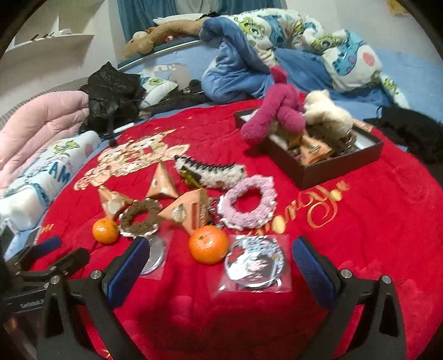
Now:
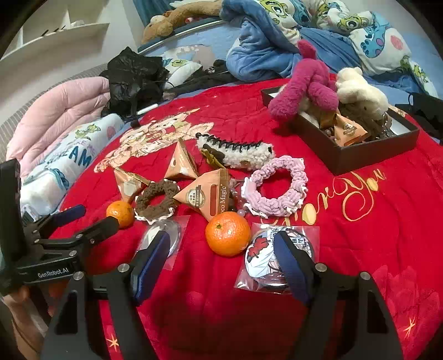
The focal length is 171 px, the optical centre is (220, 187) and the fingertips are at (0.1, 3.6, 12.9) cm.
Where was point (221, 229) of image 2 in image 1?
[203, 240]
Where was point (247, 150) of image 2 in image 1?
[222, 171]
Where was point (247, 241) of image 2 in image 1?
[226, 250]
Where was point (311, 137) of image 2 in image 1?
[279, 158]
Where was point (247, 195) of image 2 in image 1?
[223, 211]
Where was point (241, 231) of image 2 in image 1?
[220, 242]
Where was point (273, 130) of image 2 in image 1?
[245, 152]
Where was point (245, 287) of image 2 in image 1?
[227, 289]
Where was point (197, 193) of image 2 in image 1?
[180, 210]
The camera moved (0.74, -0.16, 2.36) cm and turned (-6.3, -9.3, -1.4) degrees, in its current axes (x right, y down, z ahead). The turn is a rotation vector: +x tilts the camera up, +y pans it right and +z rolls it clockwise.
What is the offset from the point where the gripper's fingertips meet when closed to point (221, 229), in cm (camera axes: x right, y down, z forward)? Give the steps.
Match in image 1: (203, 240)
Lens distortion: small
Without the rotation = (203, 240) rotated by (6.3, 9.3, 1.4) degrees = (230, 220)
Parallax in x = 230 - 221 = 9 px, too small to triangulate
Depth by eye: about 13.4 cm
Right of the camera = (x - centre x) * depth / focal length = (221 - 220) * 13.4 / 171 = 0.1 cm
Down from the camera = (y - centre y) * depth / focal length = (229 - 187) * 13.4 / 171 = 3.3 cm
Offset = (right, down, depth) - fingertips = (0.1, 3.3, 13.4) - (0.1, 3.6, 12.9) = (0.0, -0.3, 0.5) cm
Would closing now pinch that exact spot? maybe
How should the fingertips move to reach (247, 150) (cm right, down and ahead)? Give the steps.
Match in image 1: (222, 171)
Lens distortion: small
Without the rotation = (222, 171) rotated by (6.3, 9.3, 1.4) degrees = (251, 152)
Parallax in x = 251 - 247 = 4 px, too small to triangulate
Depth by eye: about 19.5 cm
Right of the camera: about 3.2 cm
Down from the camera: about -4.4 cm
Offset = (right, down, depth) - fingertips = (3.2, -4.4, 19.5) - (0.1, 3.6, 12.9) = (3.1, -8.0, 6.6) cm
Would closing now pinch that exact spot? no
